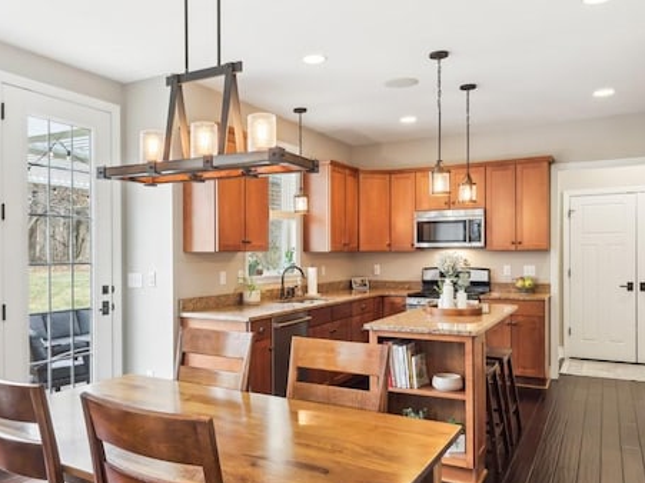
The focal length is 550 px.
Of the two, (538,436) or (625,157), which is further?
(625,157)

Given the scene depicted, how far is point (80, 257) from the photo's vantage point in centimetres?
387

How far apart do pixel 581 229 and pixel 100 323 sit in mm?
5665

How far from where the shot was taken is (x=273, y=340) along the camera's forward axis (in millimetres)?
4222

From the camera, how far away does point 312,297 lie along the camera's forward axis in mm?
5476

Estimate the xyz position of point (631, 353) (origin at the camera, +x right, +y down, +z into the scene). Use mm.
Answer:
(3624, 1329, 6725)

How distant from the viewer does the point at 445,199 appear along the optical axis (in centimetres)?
626

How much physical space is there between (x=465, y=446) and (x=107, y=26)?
3.25 m

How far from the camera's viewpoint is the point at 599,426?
4.31m

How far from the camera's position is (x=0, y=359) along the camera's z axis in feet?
10.9

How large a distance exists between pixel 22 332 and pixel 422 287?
443 cm

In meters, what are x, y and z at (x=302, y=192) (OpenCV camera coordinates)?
(-0.22, -0.52, 5.83)

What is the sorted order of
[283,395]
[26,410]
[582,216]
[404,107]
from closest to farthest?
[26,410] < [283,395] < [404,107] < [582,216]

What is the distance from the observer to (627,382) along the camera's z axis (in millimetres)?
5765

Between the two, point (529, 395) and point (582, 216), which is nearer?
point (529, 395)

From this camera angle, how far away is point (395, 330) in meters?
3.35

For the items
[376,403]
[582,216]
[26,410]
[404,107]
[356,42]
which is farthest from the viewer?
[582,216]

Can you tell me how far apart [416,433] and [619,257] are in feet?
19.4

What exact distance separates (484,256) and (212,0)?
4.42 m

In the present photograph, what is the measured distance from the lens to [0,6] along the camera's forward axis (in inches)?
114

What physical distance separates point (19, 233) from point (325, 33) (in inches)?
91.5

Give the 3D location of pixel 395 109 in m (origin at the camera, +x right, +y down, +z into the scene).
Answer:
(0.68, -1.24, 5.29)

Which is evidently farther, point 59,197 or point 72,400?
point 59,197
